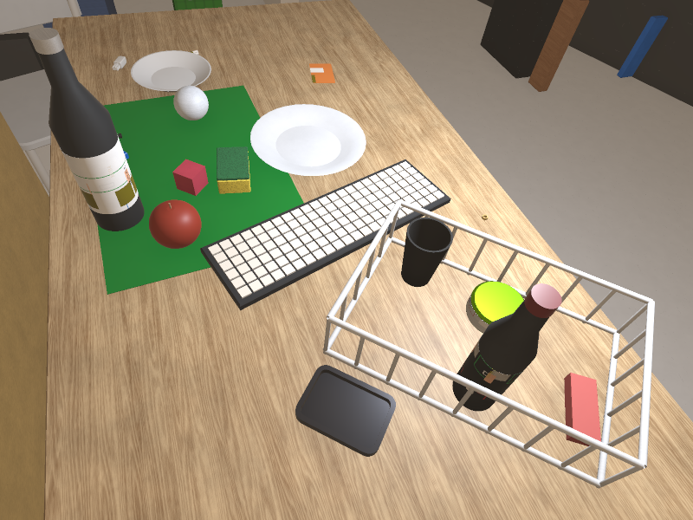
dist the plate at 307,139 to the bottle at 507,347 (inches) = 23.8
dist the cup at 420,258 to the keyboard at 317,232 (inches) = 7.4
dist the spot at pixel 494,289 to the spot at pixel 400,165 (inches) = 12.6
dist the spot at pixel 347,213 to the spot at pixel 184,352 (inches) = 13.7
